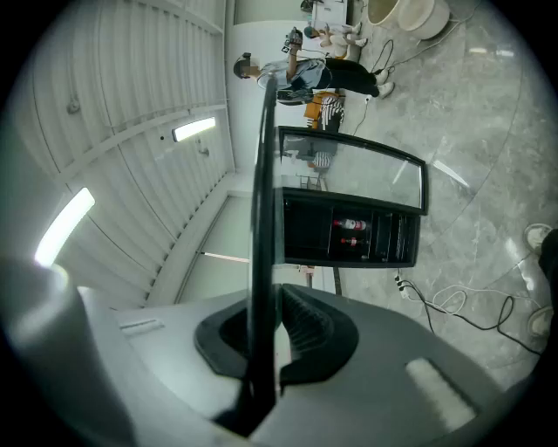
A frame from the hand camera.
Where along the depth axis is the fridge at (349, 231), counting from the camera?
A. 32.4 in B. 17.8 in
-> A. 32.4 in
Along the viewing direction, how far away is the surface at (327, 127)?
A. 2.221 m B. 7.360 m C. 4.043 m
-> A. 2.221 m
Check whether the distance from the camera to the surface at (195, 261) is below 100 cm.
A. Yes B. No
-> B. No
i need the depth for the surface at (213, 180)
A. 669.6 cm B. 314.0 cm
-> B. 314.0 cm
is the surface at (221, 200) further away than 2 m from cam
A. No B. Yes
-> B. Yes
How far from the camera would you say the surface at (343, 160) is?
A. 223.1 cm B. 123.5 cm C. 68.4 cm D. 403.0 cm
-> C. 68.4 cm
